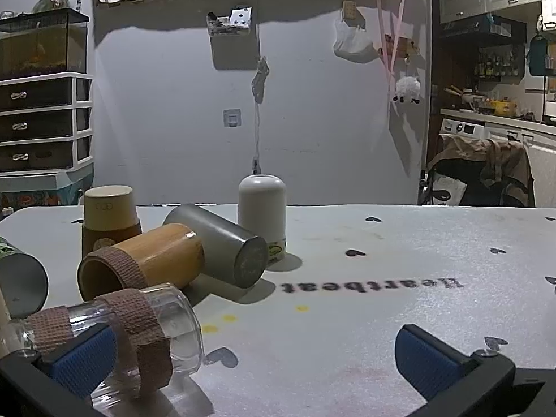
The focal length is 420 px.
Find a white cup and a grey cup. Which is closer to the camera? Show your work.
White cup: at (263, 213), depth ≈ 51.1 cm
Grey cup: at (223, 244), depth ≈ 44.1 cm
Compare the depths: 44.1 < 51.1
Closer to the camera: grey cup
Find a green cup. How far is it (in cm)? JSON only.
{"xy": [17, 269], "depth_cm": 35.0}
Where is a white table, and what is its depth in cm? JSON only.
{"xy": [342, 326], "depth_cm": 38.2}
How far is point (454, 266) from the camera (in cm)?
51.0
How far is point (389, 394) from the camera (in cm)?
28.6
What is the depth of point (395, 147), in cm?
135.2
